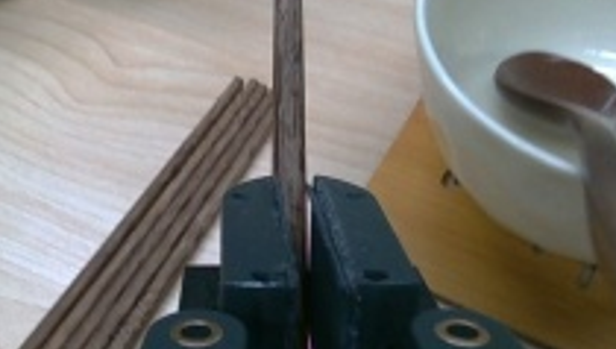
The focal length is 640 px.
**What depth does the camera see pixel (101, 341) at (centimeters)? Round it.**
19

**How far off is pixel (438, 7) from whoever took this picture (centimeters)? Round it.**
19

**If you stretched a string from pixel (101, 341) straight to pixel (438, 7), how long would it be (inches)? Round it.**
6

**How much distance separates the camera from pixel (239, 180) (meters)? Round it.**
0.23

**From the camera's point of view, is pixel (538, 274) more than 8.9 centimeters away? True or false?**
True

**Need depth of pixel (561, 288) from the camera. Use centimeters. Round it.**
20

